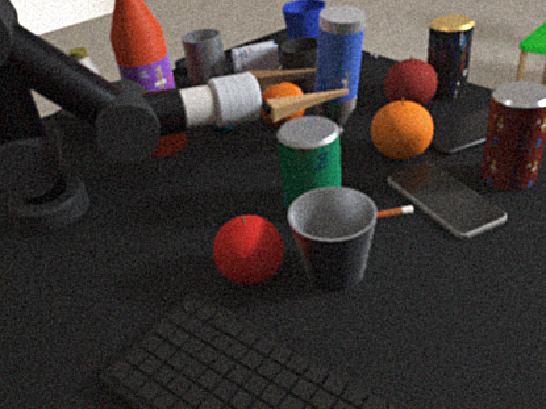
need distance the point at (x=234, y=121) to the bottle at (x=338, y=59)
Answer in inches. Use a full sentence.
The point at (x=234, y=121) and the bottle at (x=338, y=59) are 6.2in apart.
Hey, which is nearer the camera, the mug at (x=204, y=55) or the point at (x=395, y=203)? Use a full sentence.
Measured from the camera, the closer of the mug at (x=204, y=55) and the point at (x=395, y=203) is the point at (x=395, y=203).
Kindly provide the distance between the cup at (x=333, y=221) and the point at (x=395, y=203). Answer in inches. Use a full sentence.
The straight-line distance between the cup at (x=333, y=221) and the point at (x=395, y=203) is 4.9in.
